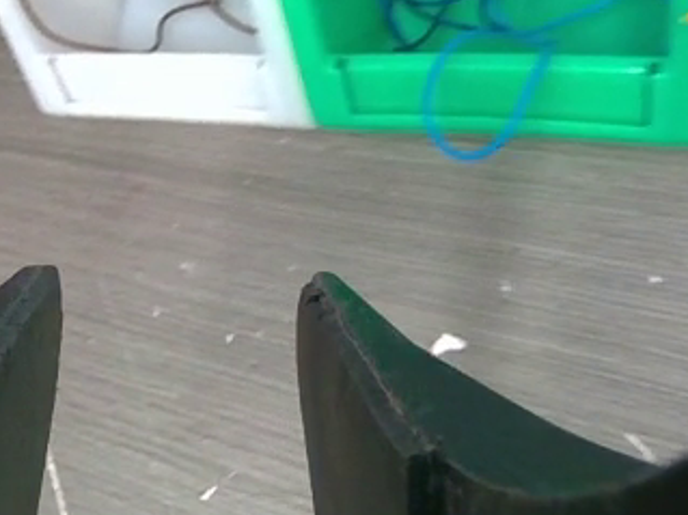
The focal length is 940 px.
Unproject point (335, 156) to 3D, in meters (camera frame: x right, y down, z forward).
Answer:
(-0.004, -0.038, 0.349)

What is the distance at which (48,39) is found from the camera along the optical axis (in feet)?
1.133

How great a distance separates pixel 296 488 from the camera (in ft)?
1.122

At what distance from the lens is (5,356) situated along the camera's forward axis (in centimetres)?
10.1

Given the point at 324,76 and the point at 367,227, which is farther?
the point at 367,227

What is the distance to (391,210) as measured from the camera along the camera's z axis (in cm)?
33.9

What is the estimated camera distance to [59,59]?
342 millimetres

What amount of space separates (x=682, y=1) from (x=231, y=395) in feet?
0.668

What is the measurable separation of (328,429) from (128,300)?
0.276 meters

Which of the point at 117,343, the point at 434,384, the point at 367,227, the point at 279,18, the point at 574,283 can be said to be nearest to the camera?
the point at 434,384

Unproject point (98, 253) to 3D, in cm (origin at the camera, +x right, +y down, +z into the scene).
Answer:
(-10.3, -0.1, 38.3)

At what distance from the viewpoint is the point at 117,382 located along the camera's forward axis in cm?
37.4

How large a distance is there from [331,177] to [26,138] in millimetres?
150

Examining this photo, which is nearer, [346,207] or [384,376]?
[384,376]

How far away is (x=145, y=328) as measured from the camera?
37.1 cm

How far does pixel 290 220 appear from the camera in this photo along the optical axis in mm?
353

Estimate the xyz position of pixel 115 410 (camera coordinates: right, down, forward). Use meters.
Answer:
(-0.092, 0.062, 0.372)

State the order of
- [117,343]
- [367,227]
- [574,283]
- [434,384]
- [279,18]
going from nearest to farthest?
[434,384] → [279,18] → [574,283] → [367,227] → [117,343]

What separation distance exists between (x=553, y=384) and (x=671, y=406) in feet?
0.112

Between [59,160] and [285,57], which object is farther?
[59,160]

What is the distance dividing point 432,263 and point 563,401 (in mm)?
61

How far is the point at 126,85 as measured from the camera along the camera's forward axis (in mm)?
339

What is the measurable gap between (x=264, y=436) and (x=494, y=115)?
0.471 feet
